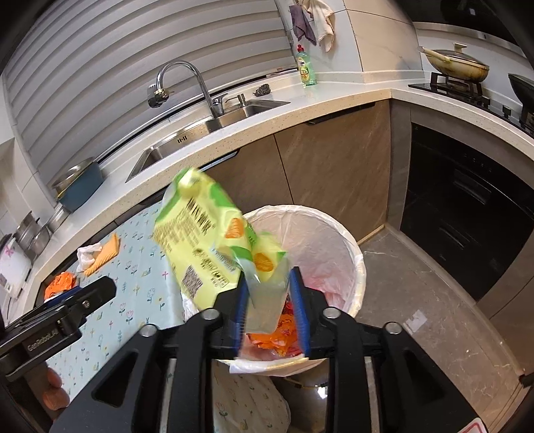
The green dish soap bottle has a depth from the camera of 30.2 inches.
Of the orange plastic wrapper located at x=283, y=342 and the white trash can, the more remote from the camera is the white trash can.
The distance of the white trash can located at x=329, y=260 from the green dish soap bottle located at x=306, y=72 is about 35.0 inches.
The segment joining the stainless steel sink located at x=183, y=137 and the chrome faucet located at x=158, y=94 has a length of 11.7 inches.
